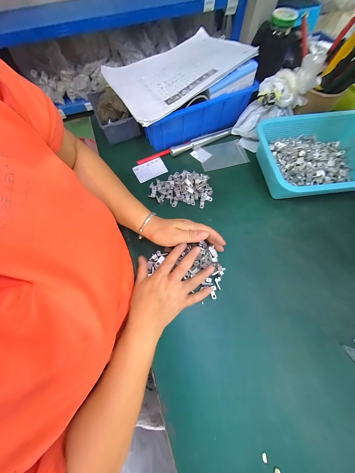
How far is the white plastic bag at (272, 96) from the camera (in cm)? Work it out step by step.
Edge pixels: (321, 53), (238, 135)
True size across the line of sight ~ 27.6 cm
Size in the image = sqrt((321 - 238)**2 + (135 - 53)**2) = 117 px
Focal length ~ 150 px
Distance = focal length * true size / size in the image = 150 * 27.6 / 117 = 35.4 cm
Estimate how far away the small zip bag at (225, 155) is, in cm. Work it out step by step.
Edge pixels: (201, 163), (246, 153)
True size across the line of sight ~ 12.0 cm
Size in the image = sqrt((246 - 201)**2 + (163 - 153)**2) = 46 px
Distance = focal length * true size / size in the image = 150 * 12.0 / 46 = 39.1 cm
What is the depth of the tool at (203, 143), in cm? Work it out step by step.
Edge pixels: (169, 153), (231, 132)
True size across the line of sight ~ 16.9 cm
Size in the image = sqrt((231 - 169)**2 + (153 - 132)**2) = 65 px
Distance = focal length * true size / size in the image = 150 * 16.9 / 65 = 39.0 cm
